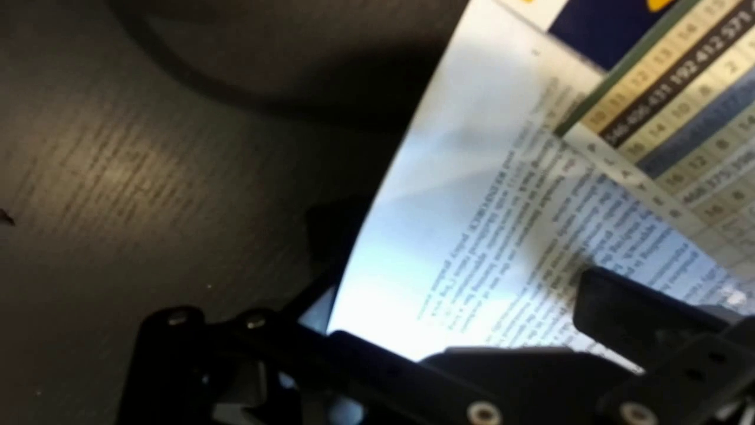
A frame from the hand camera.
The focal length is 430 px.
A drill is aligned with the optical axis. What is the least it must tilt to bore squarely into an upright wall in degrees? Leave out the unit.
67

